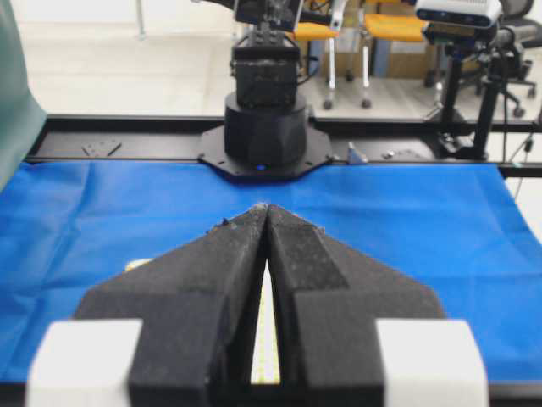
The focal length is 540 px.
Q: I need to know which is nearer the camera, the point at (107, 247) or the point at (233, 114). Use a full sentence.
A: Of the point at (107, 247) and the point at (233, 114), the camera is closer to the point at (107, 247).
Q: Check which of the point at (73, 14) and the point at (137, 216) is farther from the camera. Use a full sentence.
A: Between the point at (73, 14) and the point at (137, 216), the more distant from the lens is the point at (73, 14).
Q: Depth estimate for the point at (101, 79), please. Give it in inches. Use a full sentence.
A: The distance from the camera to the point at (101, 79) is 135.5 in.
Q: Estimate how far from the lens the point at (24, 195) is. Give it in inches. Use a full sentence.
A: Measured from the camera, the point at (24, 195) is 28.0 in away.
Q: Can you tell how far the point at (396, 16) is from the camera? Give it in inches. Use a full sentence.
A: From the lens, the point at (396, 16) is about 123.9 in away.
